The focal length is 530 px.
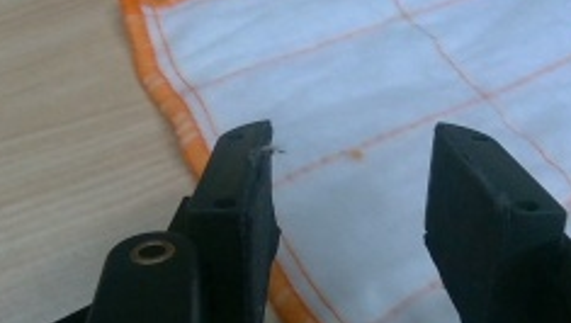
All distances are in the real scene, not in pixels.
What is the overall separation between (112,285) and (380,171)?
0.107m

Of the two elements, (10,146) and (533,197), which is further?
(10,146)

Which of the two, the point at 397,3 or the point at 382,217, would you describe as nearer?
the point at 382,217

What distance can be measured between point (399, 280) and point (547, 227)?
76mm

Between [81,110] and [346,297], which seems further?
[81,110]

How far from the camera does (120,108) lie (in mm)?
167

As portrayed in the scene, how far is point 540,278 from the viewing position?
7.3 cm

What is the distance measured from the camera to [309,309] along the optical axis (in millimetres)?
138

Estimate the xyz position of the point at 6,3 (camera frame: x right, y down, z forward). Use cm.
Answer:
(-9.9, -5.6, 18.8)

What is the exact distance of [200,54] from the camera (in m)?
0.179

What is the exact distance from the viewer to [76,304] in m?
0.135

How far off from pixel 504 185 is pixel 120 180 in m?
0.111

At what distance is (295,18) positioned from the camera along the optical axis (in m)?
0.191

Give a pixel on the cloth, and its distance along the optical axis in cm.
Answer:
(540, 52), 19.0 cm

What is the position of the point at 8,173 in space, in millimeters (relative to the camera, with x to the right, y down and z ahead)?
(-79, 3, 153)

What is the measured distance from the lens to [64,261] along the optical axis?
0.141m

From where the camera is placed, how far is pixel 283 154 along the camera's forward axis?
6.37 inches

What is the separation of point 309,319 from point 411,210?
1.75 inches
